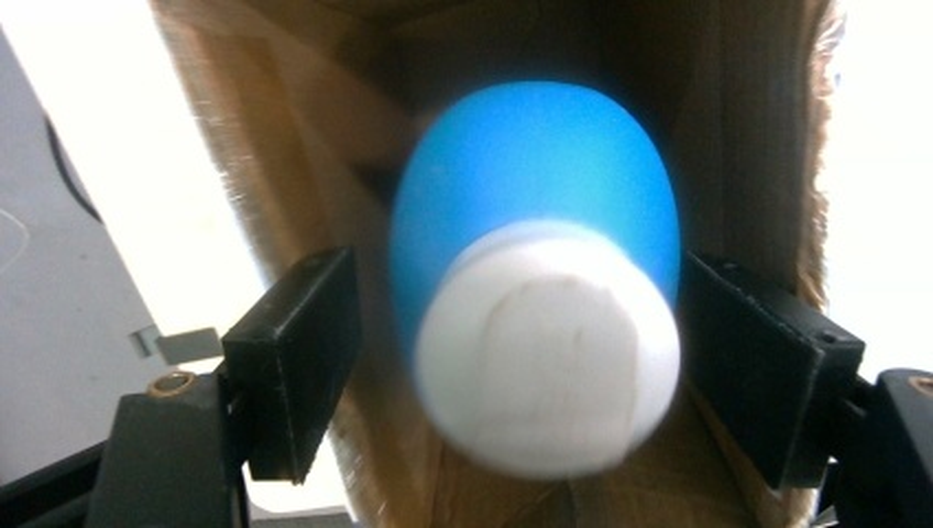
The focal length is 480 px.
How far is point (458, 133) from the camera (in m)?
0.082
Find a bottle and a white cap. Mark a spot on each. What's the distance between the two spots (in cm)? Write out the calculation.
Bottle: pixel (535, 238), depth: about 6.1 cm
White cap: pixel (549, 346), depth: about 5.8 cm
Offset across the image: about 1.3 cm
Depth offset = 6.1 - 5.8 = 0.3 cm
Total distance = sqrt(offset across the image^2 + depth offset^2) = sqrt(1.3^2 + 0.3^2) = 1.3 cm
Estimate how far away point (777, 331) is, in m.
0.068
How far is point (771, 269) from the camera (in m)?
0.080
